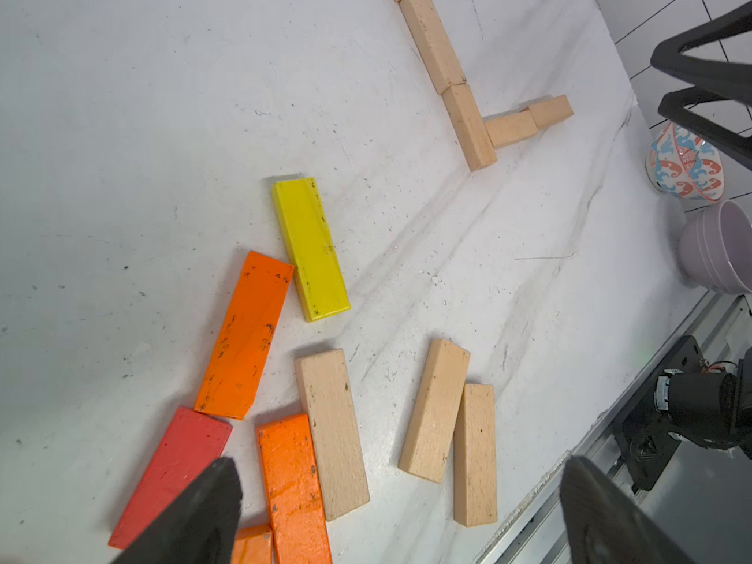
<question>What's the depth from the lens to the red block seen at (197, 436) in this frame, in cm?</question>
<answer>20.2 cm</answer>
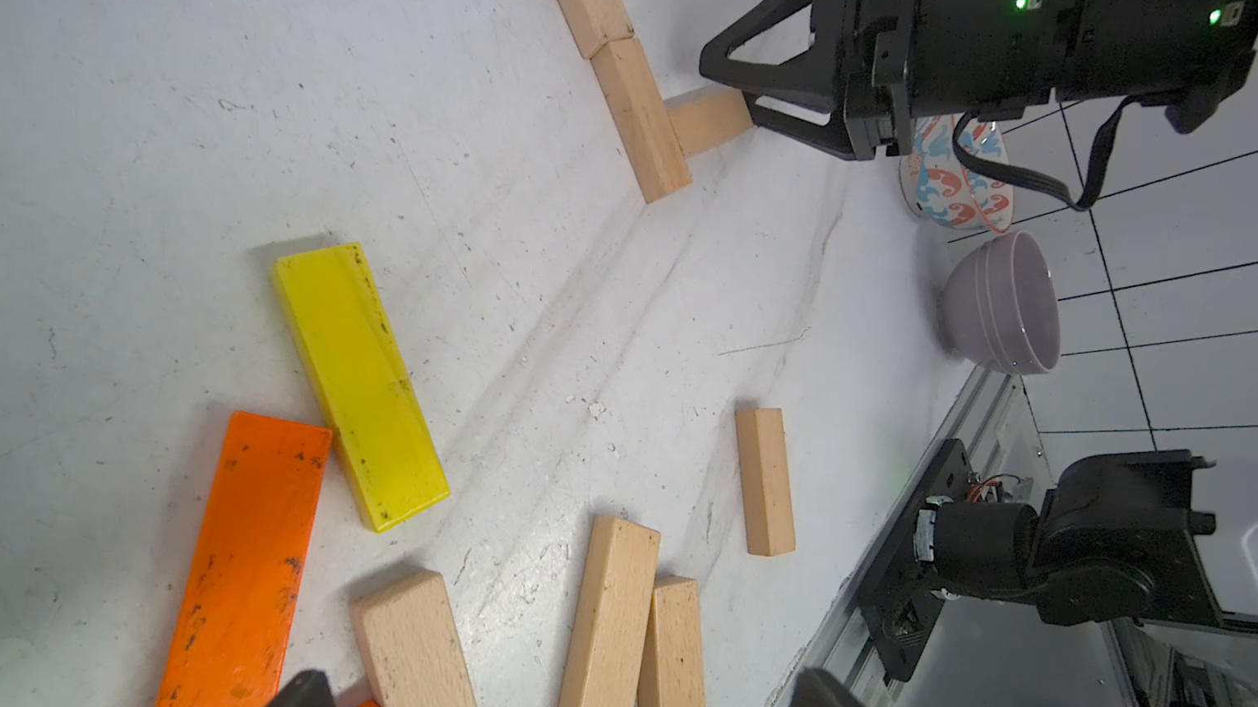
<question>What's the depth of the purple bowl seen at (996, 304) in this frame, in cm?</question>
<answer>44.4 cm</answer>
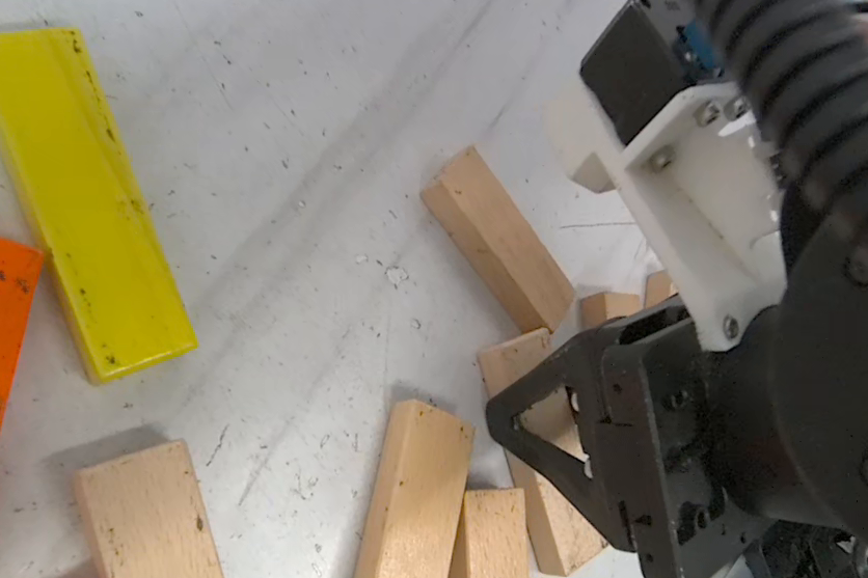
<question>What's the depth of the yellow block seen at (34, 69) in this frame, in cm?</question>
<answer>18.5 cm</answer>
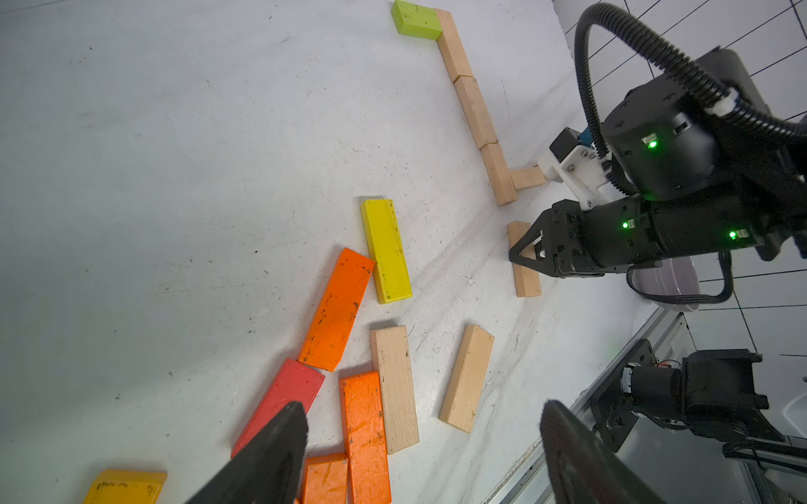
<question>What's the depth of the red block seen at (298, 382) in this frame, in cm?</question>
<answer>19.7 cm</answer>
